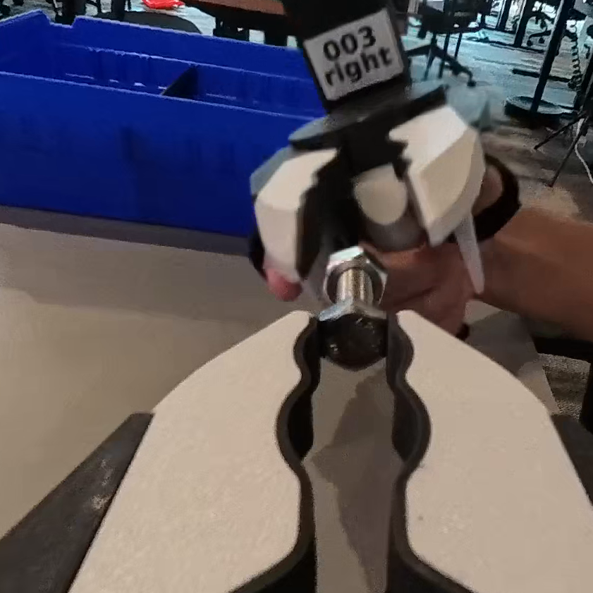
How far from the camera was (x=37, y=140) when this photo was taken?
0.442 meters

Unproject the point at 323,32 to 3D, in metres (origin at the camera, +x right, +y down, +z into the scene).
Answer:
(0.015, -0.114, 0.267)

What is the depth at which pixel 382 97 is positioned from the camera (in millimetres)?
267

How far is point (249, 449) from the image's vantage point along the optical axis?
0.086m

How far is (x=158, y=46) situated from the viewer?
0.597 m

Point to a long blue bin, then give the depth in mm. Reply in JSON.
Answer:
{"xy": [122, 131], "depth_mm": 430}

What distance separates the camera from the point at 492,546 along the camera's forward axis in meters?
0.066

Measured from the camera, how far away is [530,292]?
1.211 ft

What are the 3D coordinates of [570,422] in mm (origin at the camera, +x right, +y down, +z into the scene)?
(45, 21, 86)

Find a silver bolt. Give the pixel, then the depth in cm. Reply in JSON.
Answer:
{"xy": [351, 338], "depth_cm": 13.0}

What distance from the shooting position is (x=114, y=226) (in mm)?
472

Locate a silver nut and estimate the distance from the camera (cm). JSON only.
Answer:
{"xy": [373, 269], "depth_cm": 14.4}

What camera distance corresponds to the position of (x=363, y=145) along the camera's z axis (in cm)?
24.8
